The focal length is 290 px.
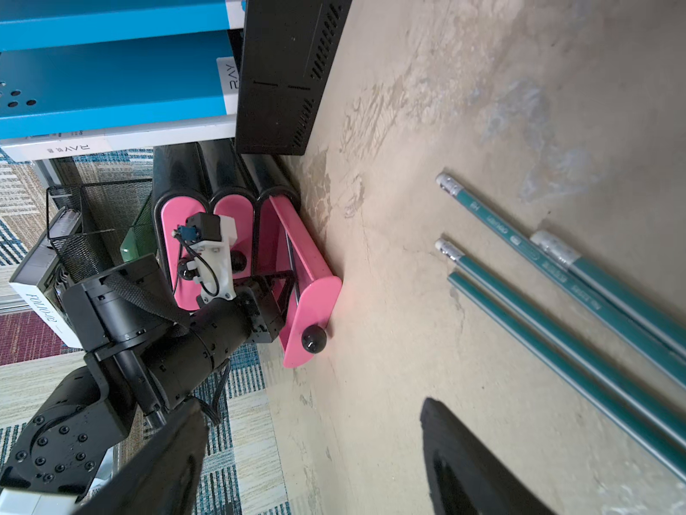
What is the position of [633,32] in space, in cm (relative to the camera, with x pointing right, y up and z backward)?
(10.2, 7.5, -11.5)

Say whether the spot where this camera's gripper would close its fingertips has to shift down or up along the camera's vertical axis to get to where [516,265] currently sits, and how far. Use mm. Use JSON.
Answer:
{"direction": "up", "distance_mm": 46}

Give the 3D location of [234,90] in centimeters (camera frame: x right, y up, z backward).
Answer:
(-11.6, 16.5, -29.4)

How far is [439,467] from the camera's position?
8.8 cm

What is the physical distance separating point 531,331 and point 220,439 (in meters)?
0.824

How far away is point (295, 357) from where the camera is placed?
15.15 inches

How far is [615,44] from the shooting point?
4.68 inches

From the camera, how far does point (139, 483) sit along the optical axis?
5.9cm

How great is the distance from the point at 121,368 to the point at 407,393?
9.41 inches

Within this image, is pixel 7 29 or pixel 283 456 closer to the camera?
pixel 7 29

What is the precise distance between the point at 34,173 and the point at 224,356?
1.863 ft

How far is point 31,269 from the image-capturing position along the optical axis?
44.6 centimetres

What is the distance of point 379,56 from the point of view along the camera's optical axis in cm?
23.0

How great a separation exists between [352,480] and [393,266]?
270mm

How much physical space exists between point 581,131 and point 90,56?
1.350ft

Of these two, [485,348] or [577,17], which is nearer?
[577,17]

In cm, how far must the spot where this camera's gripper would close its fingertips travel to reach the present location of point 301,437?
50.6

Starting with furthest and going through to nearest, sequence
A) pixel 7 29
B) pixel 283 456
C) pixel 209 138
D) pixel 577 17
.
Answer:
pixel 283 456
pixel 209 138
pixel 7 29
pixel 577 17

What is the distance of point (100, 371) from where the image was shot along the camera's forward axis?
21.0 centimetres

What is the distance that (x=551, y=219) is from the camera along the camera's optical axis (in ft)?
0.472

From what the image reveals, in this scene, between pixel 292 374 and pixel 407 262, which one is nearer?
pixel 407 262

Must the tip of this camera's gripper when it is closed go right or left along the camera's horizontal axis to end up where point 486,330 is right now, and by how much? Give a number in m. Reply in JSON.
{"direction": "right", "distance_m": 0.092}

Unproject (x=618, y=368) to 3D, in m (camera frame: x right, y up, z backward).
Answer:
(0.109, -0.042, -0.130)

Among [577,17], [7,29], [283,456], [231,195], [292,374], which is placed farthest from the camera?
[283,456]

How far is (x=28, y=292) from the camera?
440 mm

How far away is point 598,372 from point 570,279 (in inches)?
1.43

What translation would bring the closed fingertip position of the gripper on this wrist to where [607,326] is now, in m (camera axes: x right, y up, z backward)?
(0.113, 0.025, -0.032)
